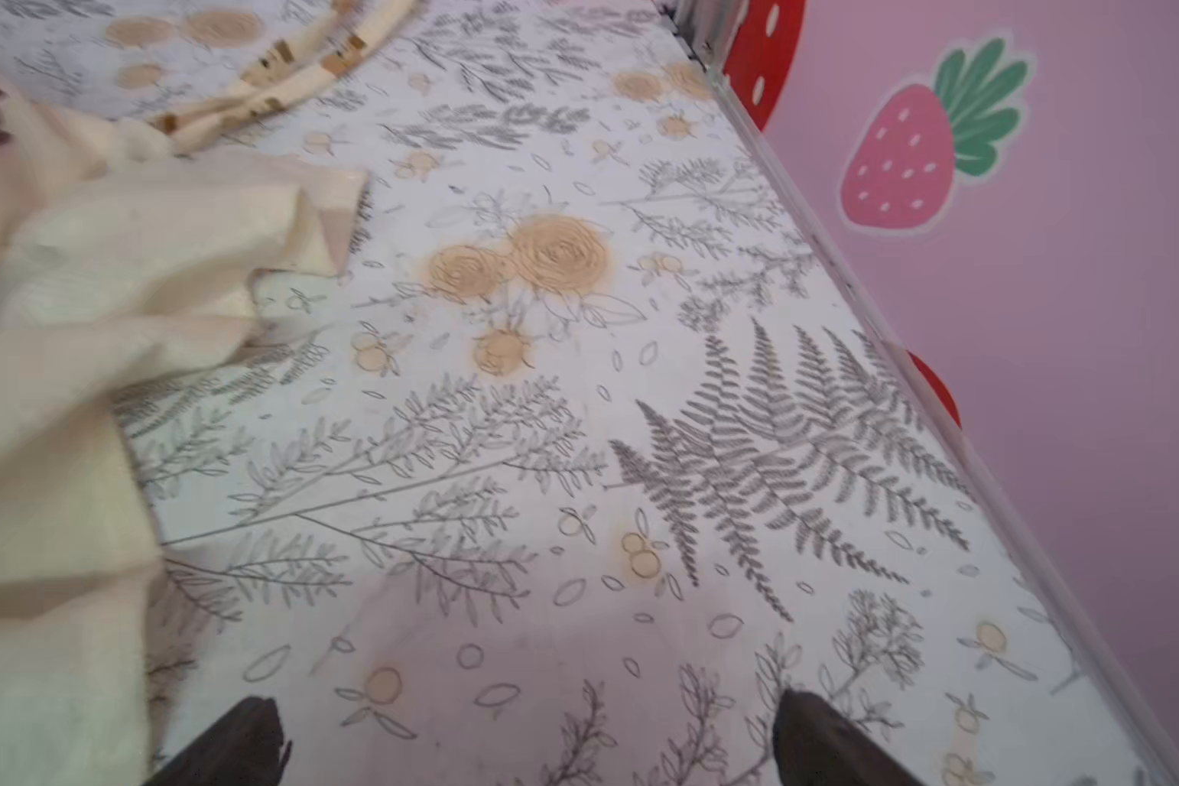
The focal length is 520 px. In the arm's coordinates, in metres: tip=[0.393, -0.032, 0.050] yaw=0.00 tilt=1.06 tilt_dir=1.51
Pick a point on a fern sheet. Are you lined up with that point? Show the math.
Fern sheet: pixel (673, 463)
Going straight down, the gripper lands at: (513, 751)
Error right in the picture ~ 0.051 m
Error up in the picture ~ 0.078 m
Picture right, in the arm's axes = (cos(yaw), sin(yaw)) = (cos(0.00), sin(0.00)) = (1.000, 0.000)
Picture up, in the arm's axes = (-sin(yaw), cos(yaw)) = (0.000, 1.000)
Move = error right * picture right + error up * picture up = 0.051 * (1.000, 0.000) + 0.078 * (0.000, 1.000) = (0.051, 0.078) m
New position = tip + move = (0.393, -0.032) + (0.051, 0.078) = (0.444, 0.046) m
Length of the move = sqrt(0.051**2 + 0.078**2) = 0.093 m
Lined up (within 0.02 m)? 0.093 >= 0.02, so no
